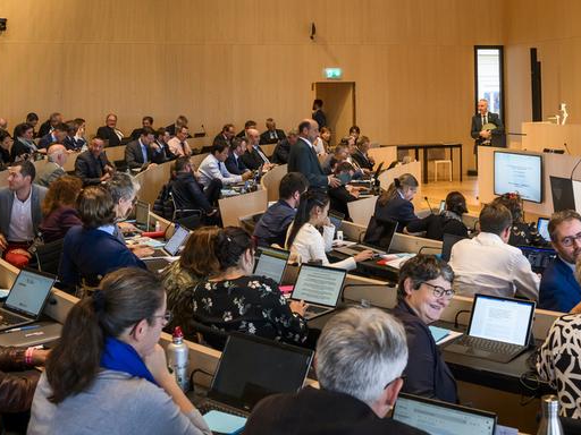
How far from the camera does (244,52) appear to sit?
690 inches

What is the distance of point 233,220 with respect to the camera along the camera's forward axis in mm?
9785

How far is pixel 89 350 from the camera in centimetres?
255

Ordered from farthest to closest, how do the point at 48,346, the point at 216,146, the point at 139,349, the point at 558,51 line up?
the point at 558,51 > the point at 216,146 > the point at 48,346 > the point at 139,349

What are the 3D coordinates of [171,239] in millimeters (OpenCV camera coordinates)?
(-886, 166, 6821)

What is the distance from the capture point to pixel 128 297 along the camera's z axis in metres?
2.69

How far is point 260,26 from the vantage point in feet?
57.5

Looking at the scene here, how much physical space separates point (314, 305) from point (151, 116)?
41.7 ft

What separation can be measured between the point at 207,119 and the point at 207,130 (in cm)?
22

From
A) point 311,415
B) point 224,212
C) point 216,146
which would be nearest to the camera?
point 311,415

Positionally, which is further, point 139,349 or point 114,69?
point 114,69

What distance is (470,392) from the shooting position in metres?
4.63

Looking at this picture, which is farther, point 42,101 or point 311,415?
point 42,101

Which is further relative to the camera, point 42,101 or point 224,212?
point 42,101

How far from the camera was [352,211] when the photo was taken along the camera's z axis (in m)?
10.0

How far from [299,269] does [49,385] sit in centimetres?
296

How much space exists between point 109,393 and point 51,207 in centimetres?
414

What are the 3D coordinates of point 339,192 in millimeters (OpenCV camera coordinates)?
(572, -296, 10327)

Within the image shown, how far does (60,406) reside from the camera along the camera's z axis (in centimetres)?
254

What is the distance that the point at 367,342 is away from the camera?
2.16m

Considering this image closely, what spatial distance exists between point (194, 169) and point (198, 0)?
16.6 ft

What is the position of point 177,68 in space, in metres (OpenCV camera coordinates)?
(-2.12, -2.83, 17.17)

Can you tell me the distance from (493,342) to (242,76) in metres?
14.1
